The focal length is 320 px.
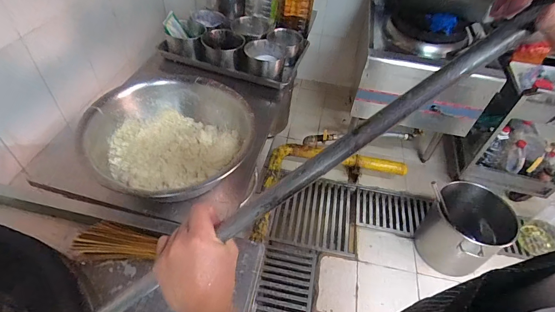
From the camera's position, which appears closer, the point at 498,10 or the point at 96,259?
the point at 498,10

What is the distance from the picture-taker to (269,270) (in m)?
1.680

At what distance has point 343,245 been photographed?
1857 millimetres

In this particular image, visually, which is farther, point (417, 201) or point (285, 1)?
point (417, 201)

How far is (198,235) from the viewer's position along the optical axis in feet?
1.253

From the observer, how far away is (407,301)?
5.308ft

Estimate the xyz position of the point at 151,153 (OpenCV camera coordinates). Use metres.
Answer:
(-0.371, -0.007, 0.947)

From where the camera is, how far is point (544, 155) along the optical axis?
198.8 centimetres

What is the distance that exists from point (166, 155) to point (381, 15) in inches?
61.20

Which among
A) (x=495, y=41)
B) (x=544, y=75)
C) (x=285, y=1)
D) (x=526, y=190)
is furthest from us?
(x=526, y=190)

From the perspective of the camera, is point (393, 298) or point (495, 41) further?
point (393, 298)

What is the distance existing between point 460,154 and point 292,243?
1.421 meters

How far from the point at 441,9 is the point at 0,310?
2.082 meters

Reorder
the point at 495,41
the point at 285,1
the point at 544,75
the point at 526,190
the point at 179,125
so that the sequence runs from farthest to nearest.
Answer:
the point at 526,190 > the point at 544,75 > the point at 285,1 > the point at 179,125 > the point at 495,41

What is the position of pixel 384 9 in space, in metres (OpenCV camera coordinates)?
(0.613, -0.840, 1.840)

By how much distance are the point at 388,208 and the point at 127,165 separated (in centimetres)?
170.3

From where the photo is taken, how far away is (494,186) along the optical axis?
6.992ft

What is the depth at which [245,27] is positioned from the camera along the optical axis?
1.512m

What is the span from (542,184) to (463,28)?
117.6 centimetres

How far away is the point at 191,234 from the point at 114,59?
1.967m

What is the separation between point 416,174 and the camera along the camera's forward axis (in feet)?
7.384

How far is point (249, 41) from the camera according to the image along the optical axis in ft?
4.629

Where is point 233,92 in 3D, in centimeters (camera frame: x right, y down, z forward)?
(-14.5, -21.1, 106.2)
